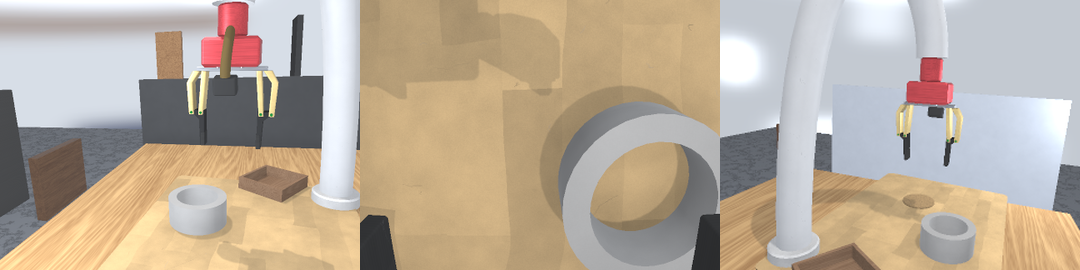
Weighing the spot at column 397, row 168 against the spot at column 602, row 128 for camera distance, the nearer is the spot at column 602, row 128.
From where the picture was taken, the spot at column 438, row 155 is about 0.25 m away.
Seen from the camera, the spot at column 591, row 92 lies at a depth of 0.24 m.
